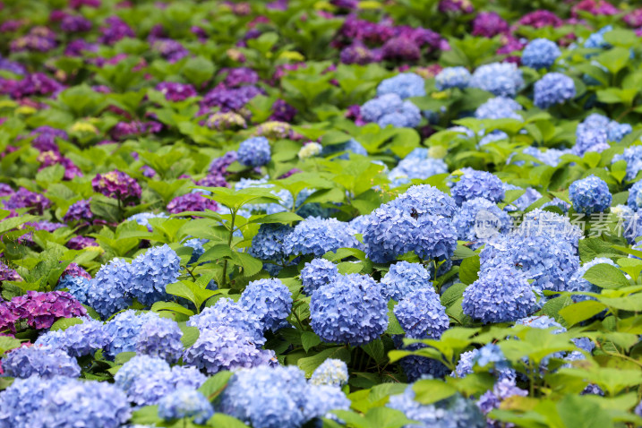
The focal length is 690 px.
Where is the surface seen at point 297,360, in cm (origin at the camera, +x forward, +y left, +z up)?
(289, 10, -61)

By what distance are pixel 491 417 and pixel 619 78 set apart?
408 cm

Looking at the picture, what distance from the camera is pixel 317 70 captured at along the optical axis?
6222mm

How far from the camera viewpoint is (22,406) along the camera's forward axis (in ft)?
7.73

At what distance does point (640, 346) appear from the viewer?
8.19 ft

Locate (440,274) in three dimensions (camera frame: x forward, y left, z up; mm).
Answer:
(3243, -557, -283)

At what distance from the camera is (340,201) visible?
3.86 metres

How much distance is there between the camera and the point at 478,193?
351 cm

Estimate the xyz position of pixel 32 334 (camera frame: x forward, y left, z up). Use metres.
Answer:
(3.10, 1.30, -0.54)

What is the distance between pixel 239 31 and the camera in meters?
7.71

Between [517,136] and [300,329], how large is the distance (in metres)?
2.42

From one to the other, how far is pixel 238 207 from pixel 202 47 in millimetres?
4329

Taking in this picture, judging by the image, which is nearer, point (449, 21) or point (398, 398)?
point (398, 398)

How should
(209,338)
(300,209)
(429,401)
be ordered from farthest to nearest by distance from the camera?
1. (300,209)
2. (209,338)
3. (429,401)

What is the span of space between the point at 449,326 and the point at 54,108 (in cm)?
480

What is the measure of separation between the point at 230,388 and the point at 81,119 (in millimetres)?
4289

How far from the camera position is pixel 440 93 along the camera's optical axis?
219 inches

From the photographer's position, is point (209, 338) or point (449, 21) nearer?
point (209, 338)

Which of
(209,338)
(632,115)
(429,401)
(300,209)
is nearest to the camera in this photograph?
(429,401)

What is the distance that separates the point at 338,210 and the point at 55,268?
59.9 inches

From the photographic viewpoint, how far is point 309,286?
2.91 meters

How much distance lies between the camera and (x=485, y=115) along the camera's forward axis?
5060 mm

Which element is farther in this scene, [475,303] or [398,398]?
[475,303]
